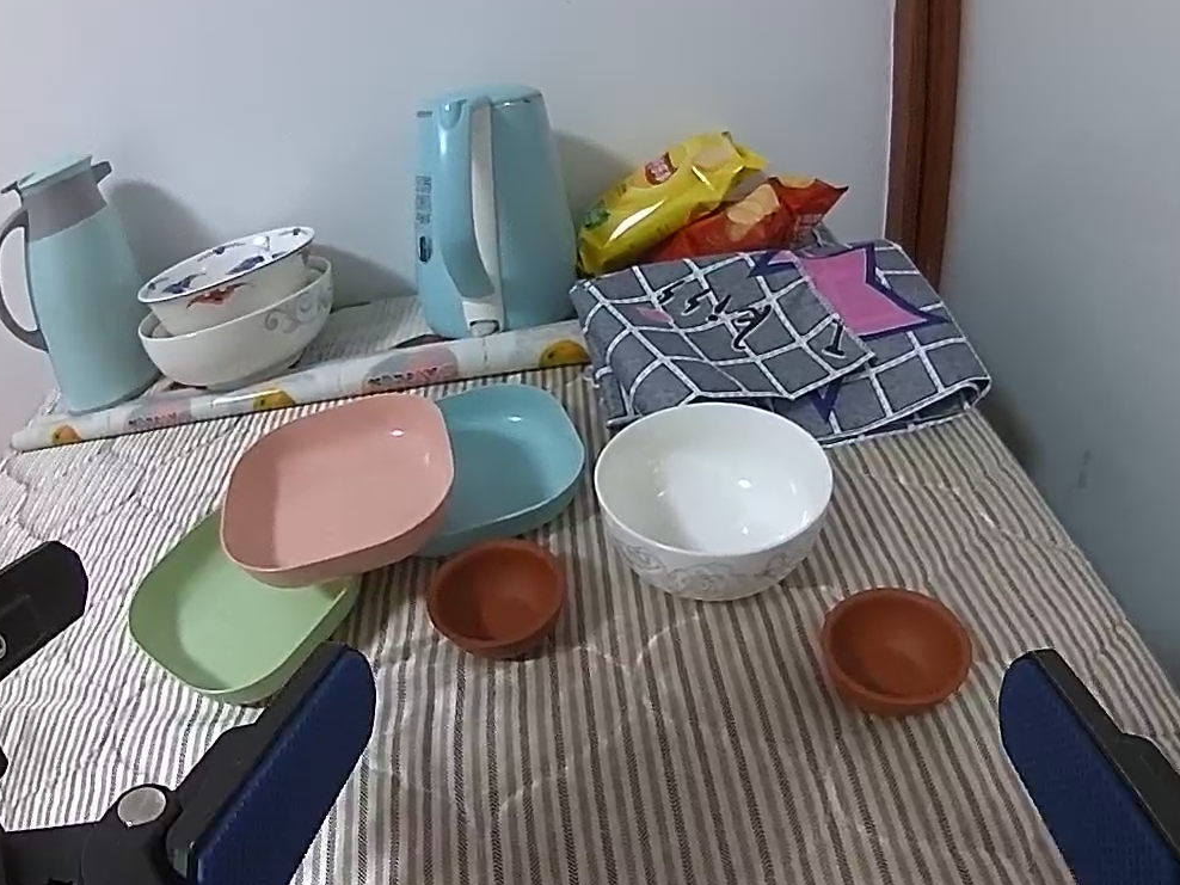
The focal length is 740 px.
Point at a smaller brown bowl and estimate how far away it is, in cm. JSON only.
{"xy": [497, 594], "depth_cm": 37.5}
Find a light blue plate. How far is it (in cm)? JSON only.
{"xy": [517, 442], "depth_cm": 48.5}
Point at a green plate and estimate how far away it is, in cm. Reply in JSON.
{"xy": [226, 631], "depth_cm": 35.8}
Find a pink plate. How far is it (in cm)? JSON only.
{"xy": [338, 491], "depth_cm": 40.7}
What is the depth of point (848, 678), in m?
0.306
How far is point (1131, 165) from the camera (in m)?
0.433
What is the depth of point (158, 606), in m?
0.354
